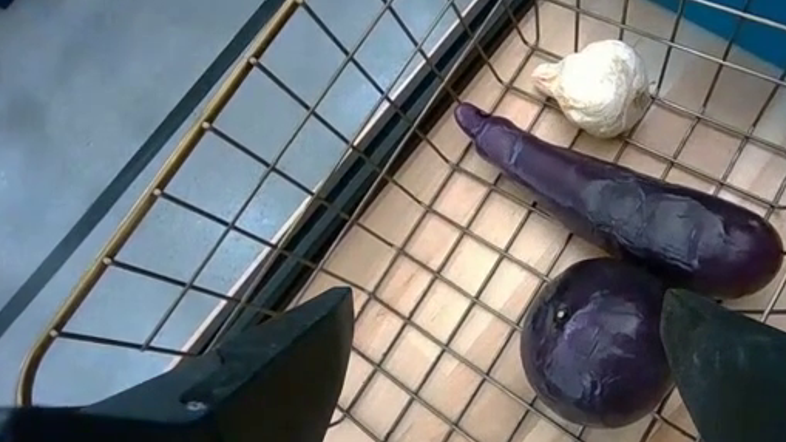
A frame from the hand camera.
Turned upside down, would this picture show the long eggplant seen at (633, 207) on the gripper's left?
yes
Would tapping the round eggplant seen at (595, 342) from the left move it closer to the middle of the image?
no
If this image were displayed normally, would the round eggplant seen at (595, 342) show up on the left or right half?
right
